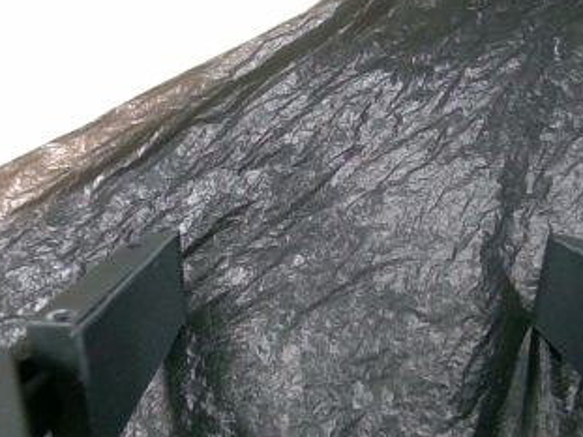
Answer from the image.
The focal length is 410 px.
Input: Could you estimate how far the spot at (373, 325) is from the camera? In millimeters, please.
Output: approx. 109 millimeters
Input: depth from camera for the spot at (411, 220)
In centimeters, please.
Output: approx. 12.2 centimeters
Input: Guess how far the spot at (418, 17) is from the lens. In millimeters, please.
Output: approx. 159 millimeters
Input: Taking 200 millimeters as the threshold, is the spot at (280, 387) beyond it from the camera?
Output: no
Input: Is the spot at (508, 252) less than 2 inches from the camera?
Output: no
